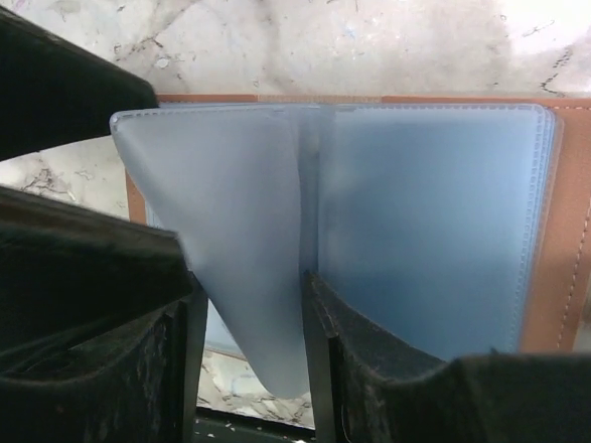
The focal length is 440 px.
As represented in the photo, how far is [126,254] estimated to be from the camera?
0.246 feet

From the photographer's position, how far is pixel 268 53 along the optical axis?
0.145m

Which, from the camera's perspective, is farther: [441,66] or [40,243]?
[441,66]

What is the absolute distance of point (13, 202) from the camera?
0.212 feet

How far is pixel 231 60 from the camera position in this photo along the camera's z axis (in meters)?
0.151

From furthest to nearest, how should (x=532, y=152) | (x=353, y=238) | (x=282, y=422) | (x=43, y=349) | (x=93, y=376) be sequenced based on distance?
(x=282, y=422), (x=353, y=238), (x=532, y=152), (x=43, y=349), (x=93, y=376)

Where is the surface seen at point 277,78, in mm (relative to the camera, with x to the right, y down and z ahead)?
(-6, -48, 146)

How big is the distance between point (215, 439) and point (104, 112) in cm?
15.6

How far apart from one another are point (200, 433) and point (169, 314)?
0.442 feet

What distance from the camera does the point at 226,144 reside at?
12.2cm

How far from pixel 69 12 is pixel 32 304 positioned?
15.2 centimetres

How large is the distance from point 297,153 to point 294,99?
0.021 m

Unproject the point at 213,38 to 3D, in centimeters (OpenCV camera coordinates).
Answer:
(-2.9, -6.4, 15.1)

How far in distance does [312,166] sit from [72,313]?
8.3cm

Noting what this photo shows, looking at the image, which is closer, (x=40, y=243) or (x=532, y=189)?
(x=40, y=243)

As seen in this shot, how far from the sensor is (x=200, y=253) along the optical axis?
125 mm

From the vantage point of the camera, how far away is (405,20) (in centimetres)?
12.7

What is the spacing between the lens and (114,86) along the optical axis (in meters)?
0.125

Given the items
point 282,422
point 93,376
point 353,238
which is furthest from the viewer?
point 282,422

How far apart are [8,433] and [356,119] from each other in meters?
0.114

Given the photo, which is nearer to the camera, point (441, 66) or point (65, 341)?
point (65, 341)

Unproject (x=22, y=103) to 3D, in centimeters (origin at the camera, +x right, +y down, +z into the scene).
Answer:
(-7.8, -3.4, 11.9)

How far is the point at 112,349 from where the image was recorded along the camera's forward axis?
3.11 inches
